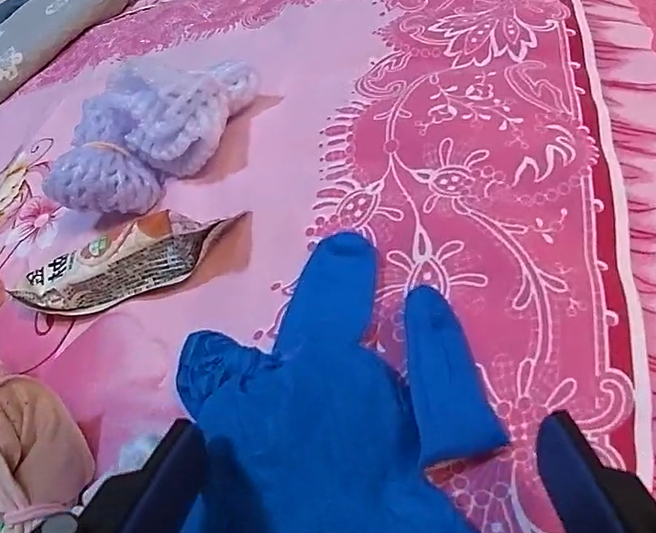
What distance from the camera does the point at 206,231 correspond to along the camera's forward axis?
0.685 feet

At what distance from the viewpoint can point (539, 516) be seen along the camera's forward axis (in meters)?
0.113

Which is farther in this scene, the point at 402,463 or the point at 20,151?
the point at 20,151

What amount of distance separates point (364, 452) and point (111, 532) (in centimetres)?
7.3

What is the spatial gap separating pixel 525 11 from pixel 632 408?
0.765 ft

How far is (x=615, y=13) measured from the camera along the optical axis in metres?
0.235

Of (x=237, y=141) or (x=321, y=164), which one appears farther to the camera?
(x=237, y=141)

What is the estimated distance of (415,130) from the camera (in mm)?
223

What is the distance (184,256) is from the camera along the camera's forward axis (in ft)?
0.707

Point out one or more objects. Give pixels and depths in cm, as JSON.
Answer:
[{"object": "pink cloth", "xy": [29, 439], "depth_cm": 15.6}, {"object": "flattened snack packet", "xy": [121, 273], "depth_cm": 22.2}, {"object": "blue rubber glove", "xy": [336, 470], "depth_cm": 12.5}]

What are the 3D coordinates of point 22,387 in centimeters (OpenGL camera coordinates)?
(-11.6, -4.3, -16.3)

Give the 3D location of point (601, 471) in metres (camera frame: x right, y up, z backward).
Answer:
(0.050, -0.038, -0.079)

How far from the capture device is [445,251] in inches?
7.05

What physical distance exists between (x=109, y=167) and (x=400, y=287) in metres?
0.172

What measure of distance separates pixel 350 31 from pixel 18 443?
28.8cm

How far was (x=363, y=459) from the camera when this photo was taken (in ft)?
0.414

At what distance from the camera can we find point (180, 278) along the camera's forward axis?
0.220m
